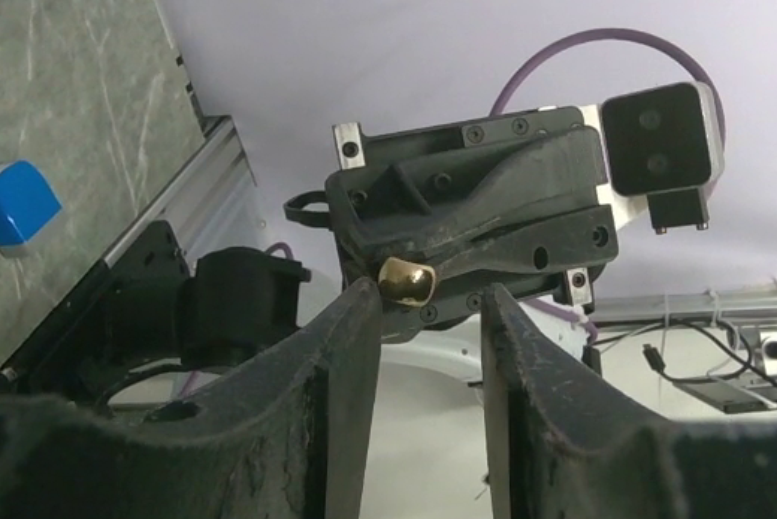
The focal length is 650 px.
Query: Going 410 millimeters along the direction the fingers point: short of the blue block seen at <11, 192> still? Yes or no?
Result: No.
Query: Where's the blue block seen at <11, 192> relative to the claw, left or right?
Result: Left.
